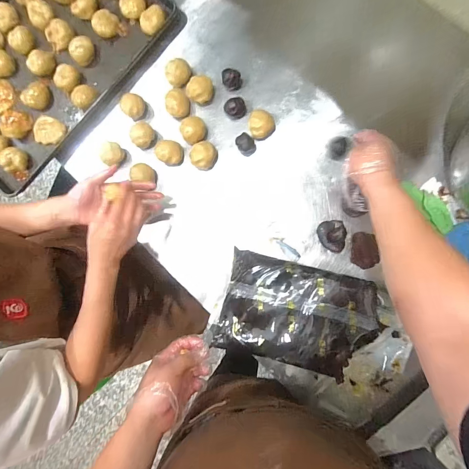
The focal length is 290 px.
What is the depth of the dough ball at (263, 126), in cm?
62.4
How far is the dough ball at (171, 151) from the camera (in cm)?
64.7
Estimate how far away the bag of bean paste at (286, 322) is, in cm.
55.1
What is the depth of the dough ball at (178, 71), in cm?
65.7
